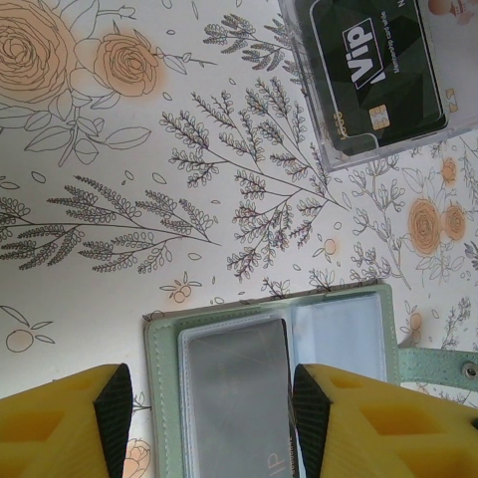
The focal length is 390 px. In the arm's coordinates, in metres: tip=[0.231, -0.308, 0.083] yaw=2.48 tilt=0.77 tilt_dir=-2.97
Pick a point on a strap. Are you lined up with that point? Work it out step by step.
Strap: at (469, 370)
Spot straight below the gripper: (116, 341)
Error right in the picture ≈ 0.190 m
Error up in the picture ≈ -0.031 m
Picture right, in the arm's axes = (cos(yaw), sin(yaw)) = (cos(2.48), sin(2.48)) = (-0.789, 0.614)
Picture up, in the arm's axes = (-sin(yaw), cos(yaw)) = (-0.614, -0.789)
Move = error right × picture right + error up × picture up = 0.190 × (-0.789, 0.614) + (-0.031) × (-0.614, -0.789) = (-0.131, 0.141) m
New position = tip + move = (0.231, -0.308) + (-0.131, 0.141) = (0.100, -0.167) m
Length of the move = √((-0.131)² + 0.141²) = 0.192 m
Lined up (within 0.02 m)? 0.192 ≥ 0.02, so no
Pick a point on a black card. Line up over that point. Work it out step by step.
Black card: at (365, 45)
Spot straight below the gripper: (116, 341)
Error right in the picture ≈ 0.126 m
Error up in the picture ≈ 0.148 m
Picture right, in the arm's axes = (cos(yaw), sin(yaw)) = (cos(2.48), sin(2.48)) = (-0.789, 0.614)
Picture up, in the arm's axes = (-sin(yaw), cos(yaw)) = (-0.614, -0.789)
Move = error right × picture right + error up × picture up = 0.126 × (-0.789, 0.614) + 0.148 × (-0.614, -0.789) = (-0.190, -0.039) m
New position = tip + move = (0.231, -0.308) + (-0.190, -0.039) = (0.041, -0.347) m
Length of the move = √((-0.190)² + (-0.039)²) = 0.194 m
Lined up already (within 0.02 m)? 0.194 ≥ 0.02, so no
